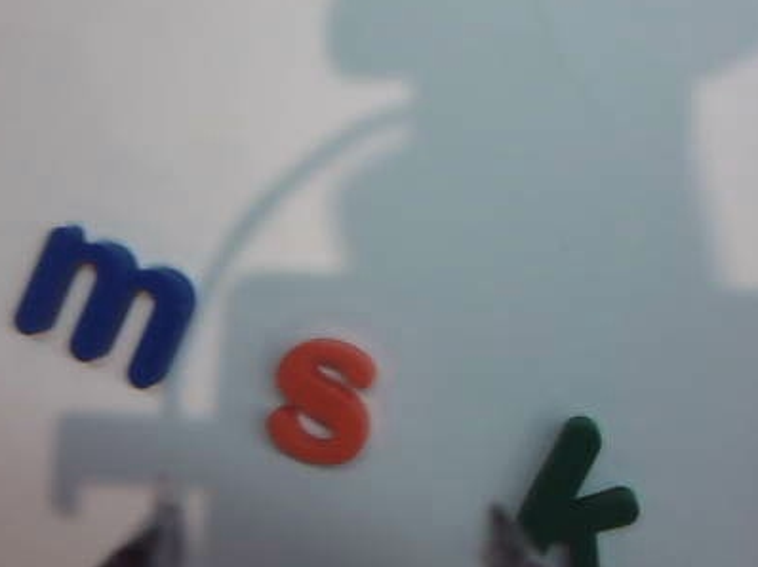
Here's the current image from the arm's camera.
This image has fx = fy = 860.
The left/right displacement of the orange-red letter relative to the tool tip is 0.9 centimetres left.
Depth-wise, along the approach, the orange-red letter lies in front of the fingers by 6.0 centimetres.
